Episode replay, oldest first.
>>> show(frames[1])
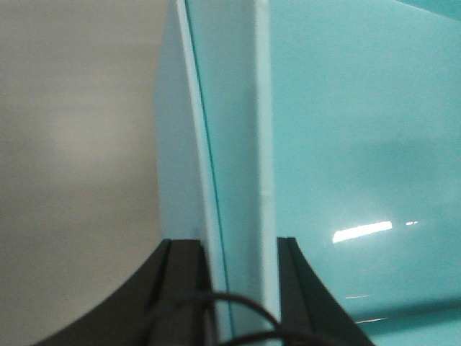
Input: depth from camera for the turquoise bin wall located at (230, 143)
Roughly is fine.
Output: 99 millimetres
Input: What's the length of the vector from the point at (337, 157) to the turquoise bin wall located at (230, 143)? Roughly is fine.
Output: 135 millimetres
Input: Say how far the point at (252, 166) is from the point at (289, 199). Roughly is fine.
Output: 119 millimetres
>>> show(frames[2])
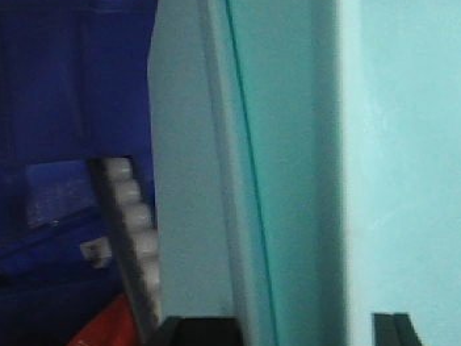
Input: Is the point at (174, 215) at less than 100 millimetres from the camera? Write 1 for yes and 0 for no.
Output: 0
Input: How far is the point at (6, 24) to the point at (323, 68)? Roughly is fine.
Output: 454 millimetres
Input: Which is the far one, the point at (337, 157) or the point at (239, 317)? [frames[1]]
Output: the point at (337, 157)
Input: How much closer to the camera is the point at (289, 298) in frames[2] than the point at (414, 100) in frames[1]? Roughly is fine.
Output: 144 millimetres
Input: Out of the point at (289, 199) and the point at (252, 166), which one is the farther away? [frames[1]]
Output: the point at (289, 199)
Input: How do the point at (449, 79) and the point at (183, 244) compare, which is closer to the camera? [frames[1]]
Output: the point at (183, 244)
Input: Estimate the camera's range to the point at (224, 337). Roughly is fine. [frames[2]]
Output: 110 millimetres
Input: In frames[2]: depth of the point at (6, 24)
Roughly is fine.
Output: 500 millimetres
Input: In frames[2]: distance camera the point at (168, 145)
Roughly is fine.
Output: 241 millimetres
